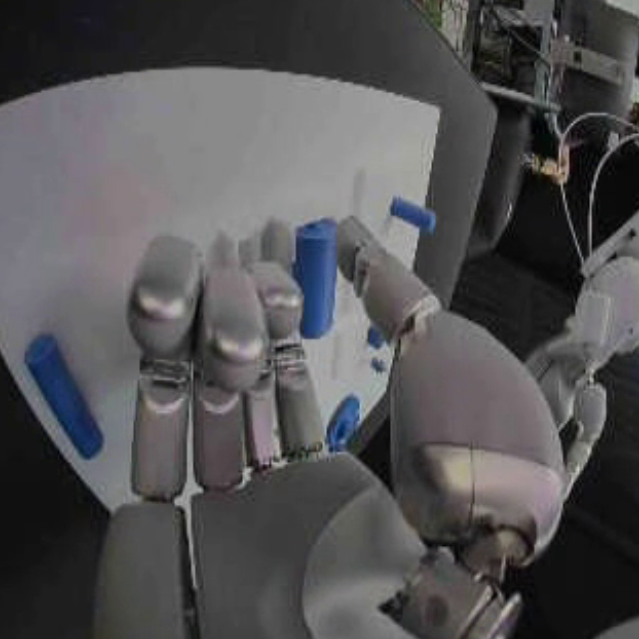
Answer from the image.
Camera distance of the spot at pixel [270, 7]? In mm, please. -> Close to 97 mm.
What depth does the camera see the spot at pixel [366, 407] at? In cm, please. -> The depth is 45.1 cm.
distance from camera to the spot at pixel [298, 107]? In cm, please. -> Approximately 13.3 cm.
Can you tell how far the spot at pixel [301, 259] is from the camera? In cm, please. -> The depth is 15.3 cm.
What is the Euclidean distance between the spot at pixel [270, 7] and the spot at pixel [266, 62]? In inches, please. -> Somewhere around 0.9 in.
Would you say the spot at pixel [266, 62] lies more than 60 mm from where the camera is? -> Yes.
